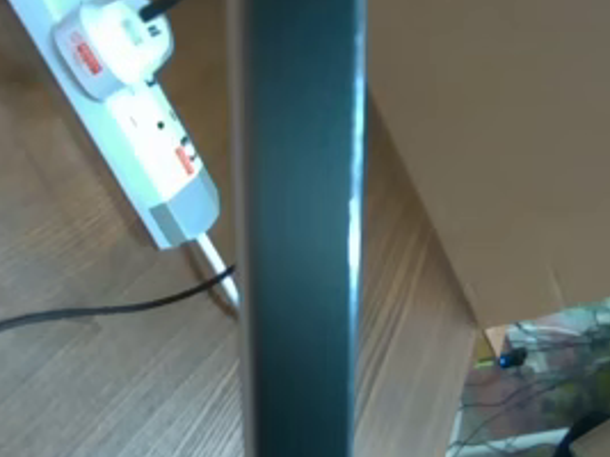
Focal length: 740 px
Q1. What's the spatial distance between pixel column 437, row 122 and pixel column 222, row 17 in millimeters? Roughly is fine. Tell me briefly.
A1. Roughly 297 millimeters.

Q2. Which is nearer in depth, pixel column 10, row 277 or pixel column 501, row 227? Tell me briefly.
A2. Pixel column 10, row 277, by the look of it.

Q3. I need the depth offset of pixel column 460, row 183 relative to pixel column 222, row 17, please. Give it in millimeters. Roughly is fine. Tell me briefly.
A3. By about 229 millimeters.

